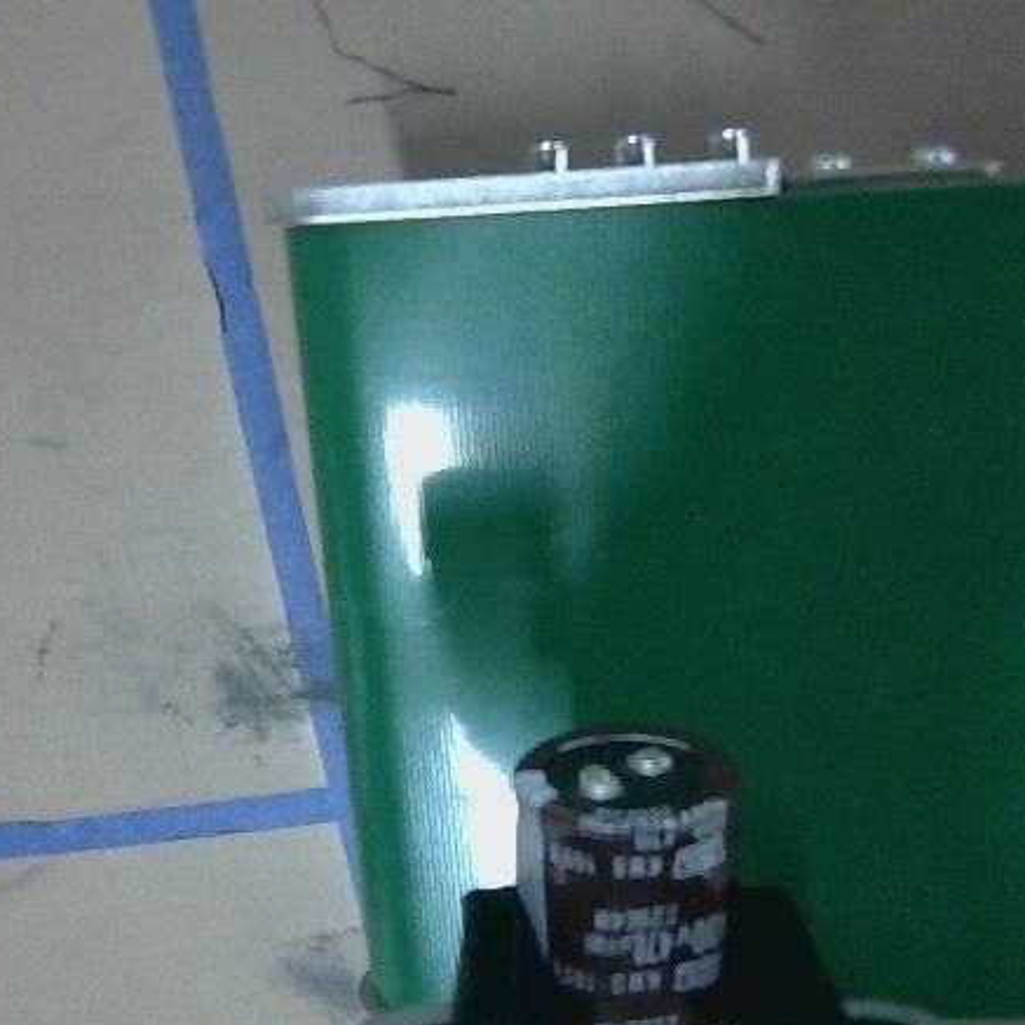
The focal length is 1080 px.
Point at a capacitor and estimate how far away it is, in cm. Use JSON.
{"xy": [625, 810], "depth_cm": 13.7}
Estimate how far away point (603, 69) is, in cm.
22.7
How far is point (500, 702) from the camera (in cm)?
19.6
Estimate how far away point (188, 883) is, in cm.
29.4
